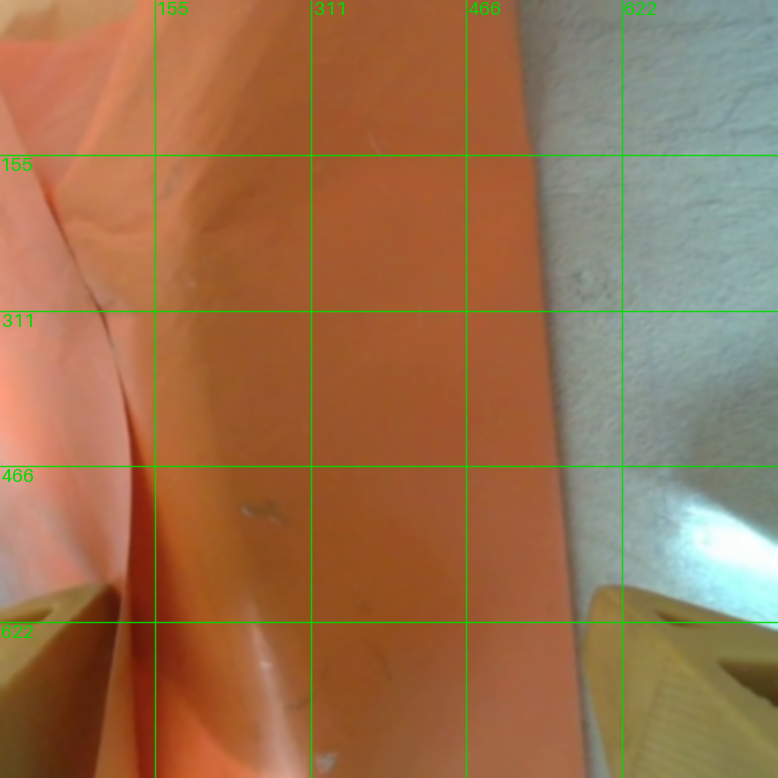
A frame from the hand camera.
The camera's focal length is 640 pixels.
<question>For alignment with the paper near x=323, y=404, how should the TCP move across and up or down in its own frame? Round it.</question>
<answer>left 0 cm / up 3 cm</answer>
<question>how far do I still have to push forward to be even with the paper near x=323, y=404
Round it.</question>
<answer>1 cm</answer>
